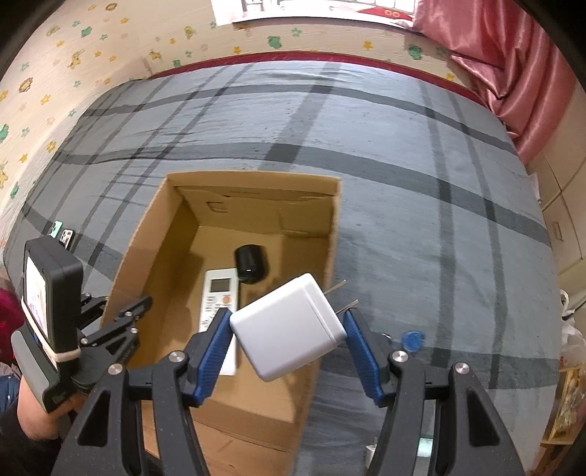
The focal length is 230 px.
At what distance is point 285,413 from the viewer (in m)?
0.215

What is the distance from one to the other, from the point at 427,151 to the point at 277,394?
0.512m

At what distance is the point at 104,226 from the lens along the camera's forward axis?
36.9 cm

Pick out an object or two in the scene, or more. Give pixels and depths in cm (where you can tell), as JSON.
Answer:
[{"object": "white charger block", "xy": [289, 326], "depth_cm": 10.7}, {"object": "open cardboard box", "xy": [329, 234]}, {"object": "white remote control", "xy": [219, 293], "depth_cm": 27.2}]

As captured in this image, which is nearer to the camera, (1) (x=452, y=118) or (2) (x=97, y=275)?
(2) (x=97, y=275)

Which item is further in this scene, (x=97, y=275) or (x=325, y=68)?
(x=325, y=68)

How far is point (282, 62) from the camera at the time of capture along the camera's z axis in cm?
60.1

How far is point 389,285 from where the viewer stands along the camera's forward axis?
27.0 centimetres

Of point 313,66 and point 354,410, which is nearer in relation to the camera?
point 354,410

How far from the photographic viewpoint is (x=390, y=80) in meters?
0.498

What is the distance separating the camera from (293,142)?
1.327 feet

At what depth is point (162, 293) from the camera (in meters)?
0.267

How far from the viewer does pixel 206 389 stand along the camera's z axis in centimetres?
7.1

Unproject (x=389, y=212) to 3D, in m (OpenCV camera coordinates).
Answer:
(0.153, -0.064, 0.319)

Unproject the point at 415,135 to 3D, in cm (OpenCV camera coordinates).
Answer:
(28.5, -26.7, 39.8)

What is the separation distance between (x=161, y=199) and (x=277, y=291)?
216 mm

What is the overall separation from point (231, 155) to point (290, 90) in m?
0.299

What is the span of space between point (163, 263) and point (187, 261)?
0.055m
